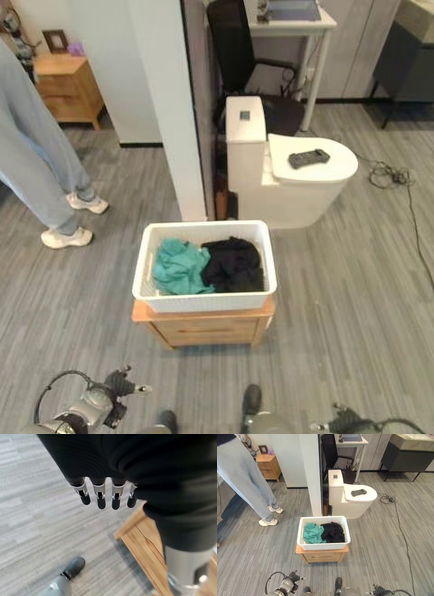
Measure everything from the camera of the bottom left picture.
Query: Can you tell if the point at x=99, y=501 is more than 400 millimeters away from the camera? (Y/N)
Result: N
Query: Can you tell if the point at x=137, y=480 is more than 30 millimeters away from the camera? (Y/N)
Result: Y
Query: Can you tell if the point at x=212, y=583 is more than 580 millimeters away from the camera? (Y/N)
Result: N
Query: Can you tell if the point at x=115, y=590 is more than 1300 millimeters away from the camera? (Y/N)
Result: N
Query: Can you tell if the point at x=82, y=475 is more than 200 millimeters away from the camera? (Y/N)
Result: N
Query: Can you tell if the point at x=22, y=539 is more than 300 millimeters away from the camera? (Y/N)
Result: Y
